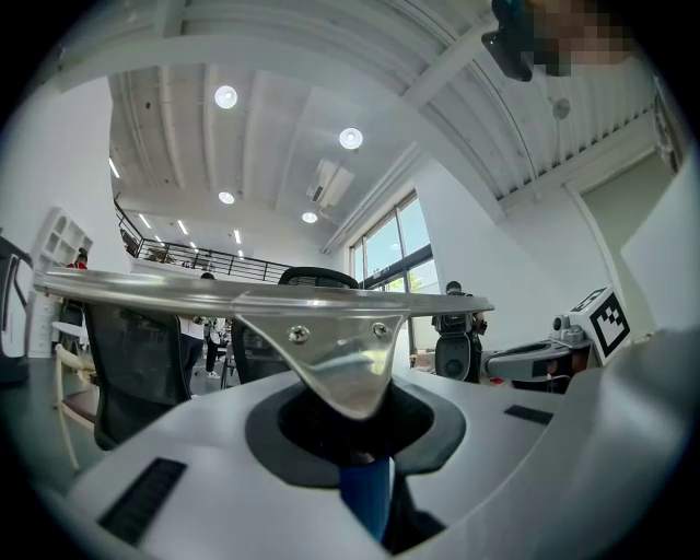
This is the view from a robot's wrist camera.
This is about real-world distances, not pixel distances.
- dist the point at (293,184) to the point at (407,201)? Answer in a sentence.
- I get 3.42 m.
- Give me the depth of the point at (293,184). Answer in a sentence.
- That's 4.56 m.
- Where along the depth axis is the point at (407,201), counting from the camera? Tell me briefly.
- Around 3.97 m.
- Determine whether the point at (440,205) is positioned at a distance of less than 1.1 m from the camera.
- Nope
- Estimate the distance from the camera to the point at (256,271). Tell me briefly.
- 5.08 m.
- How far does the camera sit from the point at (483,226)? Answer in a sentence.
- It's 2.00 m away.
